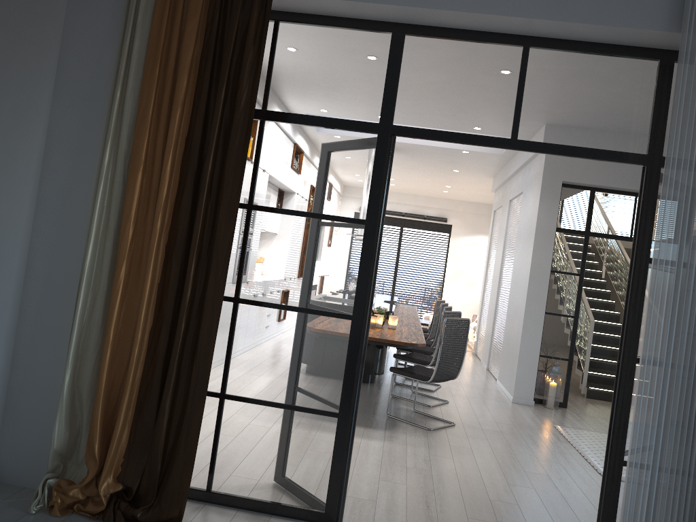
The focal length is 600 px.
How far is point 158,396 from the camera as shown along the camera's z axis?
9.68 ft

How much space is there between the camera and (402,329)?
5.98 metres

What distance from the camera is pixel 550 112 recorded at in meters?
3.16

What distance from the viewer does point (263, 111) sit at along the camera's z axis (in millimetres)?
3296

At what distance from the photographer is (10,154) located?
2933 millimetres

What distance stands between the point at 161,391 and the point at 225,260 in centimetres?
73

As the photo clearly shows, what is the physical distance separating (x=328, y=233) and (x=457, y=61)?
1145 mm

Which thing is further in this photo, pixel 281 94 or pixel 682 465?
pixel 281 94

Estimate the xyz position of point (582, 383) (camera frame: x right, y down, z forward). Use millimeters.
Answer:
(3218, 1897, 8256)

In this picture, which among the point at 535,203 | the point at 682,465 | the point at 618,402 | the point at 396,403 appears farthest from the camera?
the point at 535,203

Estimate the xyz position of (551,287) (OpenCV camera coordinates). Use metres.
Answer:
(2.49, 0.52, 7.36)

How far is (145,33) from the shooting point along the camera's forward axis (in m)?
3.11

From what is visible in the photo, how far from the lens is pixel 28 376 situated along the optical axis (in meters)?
3.15

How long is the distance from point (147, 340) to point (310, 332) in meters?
0.83

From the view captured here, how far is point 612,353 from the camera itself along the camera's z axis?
9.02 meters

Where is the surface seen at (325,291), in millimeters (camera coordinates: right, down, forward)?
(-119, 247, 3234)

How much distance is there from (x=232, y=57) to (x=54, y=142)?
1.06 m

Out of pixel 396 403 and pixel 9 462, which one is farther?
pixel 396 403

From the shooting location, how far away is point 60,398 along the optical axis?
2971 mm

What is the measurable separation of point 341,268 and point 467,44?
1.37m

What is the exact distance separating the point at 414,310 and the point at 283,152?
610 centimetres

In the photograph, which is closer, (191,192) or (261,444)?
(191,192)

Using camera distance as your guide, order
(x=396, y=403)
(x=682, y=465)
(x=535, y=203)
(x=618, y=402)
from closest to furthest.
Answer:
(x=682, y=465) → (x=618, y=402) → (x=396, y=403) → (x=535, y=203)
